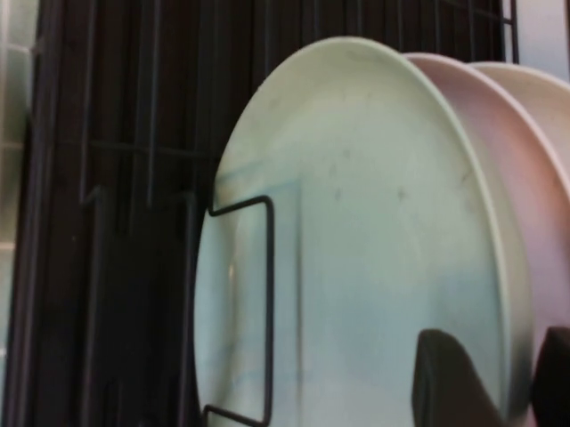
The camera is separated from the point at (485,406) by 8 centimetres.
From where the picture was taken, the point at (552,395) is about 11 centimetres away.
The distance from the camera to the point at (567,391) is 10 centimetres.
